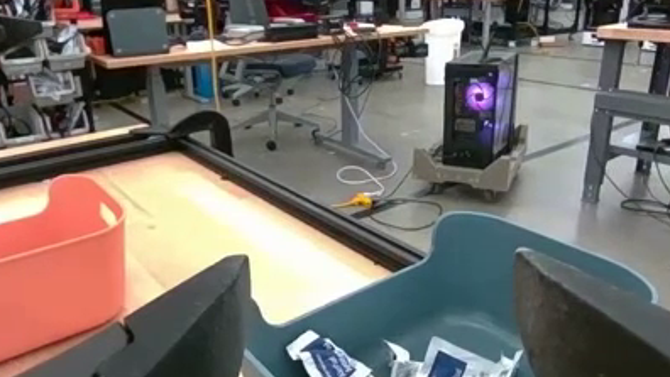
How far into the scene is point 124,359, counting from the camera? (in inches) Somewhere near 2.5 inches.
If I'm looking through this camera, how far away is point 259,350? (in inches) Around 11.9 inches.
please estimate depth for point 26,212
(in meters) 0.604 meters from the camera.
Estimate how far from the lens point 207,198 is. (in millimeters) Estimated at 627 millimeters.
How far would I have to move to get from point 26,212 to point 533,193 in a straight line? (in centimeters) It comes to 262.7 centimeters.
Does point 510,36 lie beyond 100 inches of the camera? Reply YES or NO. YES
